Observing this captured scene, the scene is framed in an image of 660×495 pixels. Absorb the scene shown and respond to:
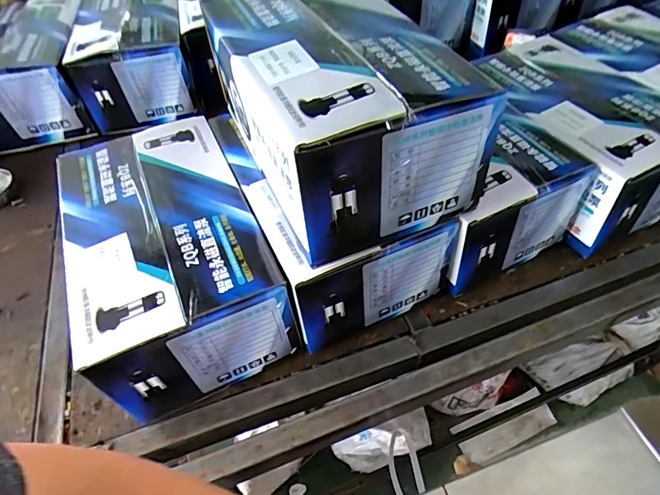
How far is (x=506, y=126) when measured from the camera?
0.69 m

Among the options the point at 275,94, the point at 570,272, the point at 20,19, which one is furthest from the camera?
the point at 20,19

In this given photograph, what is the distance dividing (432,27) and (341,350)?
96.7cm

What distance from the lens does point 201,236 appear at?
1.899 ft

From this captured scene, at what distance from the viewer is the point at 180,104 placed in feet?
3.30

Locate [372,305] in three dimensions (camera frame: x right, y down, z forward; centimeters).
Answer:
(6.1, 8.2, 61.9)

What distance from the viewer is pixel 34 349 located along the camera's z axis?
69.1 centimetres

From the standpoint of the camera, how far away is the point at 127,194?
0.64 m

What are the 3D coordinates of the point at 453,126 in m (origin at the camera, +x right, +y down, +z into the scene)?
(0.128, -0.125, 0.447)

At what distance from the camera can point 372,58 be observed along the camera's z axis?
492 mm

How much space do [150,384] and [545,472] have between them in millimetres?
504

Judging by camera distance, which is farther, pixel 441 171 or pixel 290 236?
pixel 290 236

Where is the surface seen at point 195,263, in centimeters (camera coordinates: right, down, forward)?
(-16.4, 1.9, 55.3)

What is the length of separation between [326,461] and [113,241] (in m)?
0.94

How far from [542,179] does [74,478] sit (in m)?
0.61

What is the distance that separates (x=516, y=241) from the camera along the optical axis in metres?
0.65

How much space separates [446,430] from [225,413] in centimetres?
89.6

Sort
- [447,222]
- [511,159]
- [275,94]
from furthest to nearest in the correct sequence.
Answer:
[511,159], [447,222], [275,94]

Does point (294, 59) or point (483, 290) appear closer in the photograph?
point (294, 59)

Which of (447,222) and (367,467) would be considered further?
(367,467)

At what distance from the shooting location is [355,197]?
1.518 feet

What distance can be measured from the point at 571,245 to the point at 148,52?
2.908ft

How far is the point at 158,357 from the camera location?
512 mm
